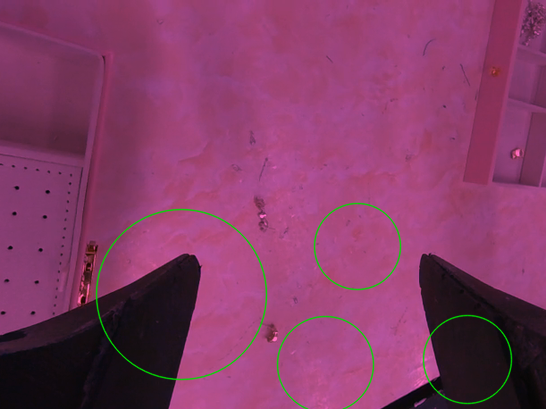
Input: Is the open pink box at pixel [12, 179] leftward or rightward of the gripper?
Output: Should be left.
